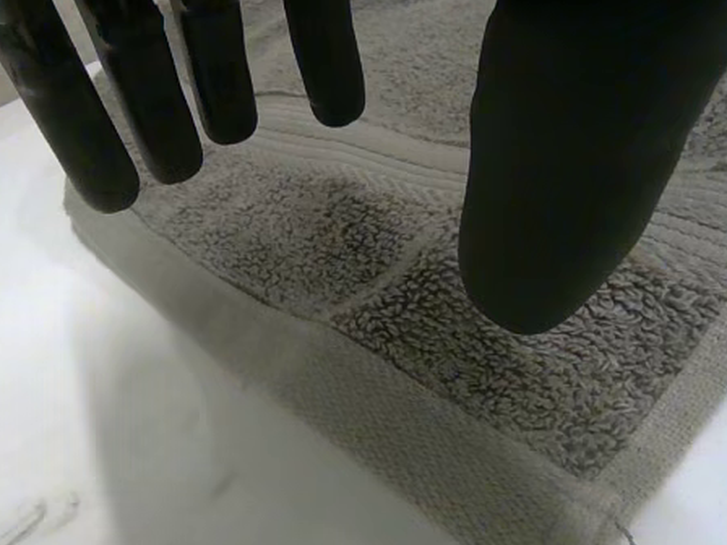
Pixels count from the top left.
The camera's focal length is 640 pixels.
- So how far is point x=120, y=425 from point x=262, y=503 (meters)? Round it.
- 0.05 m
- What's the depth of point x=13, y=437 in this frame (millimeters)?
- 172 mm
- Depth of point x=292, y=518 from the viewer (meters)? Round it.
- 0.13 m
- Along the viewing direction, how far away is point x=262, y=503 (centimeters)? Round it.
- 13 cm
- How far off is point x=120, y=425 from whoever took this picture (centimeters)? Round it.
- 16 cm
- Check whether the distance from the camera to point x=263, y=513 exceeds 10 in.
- Nope
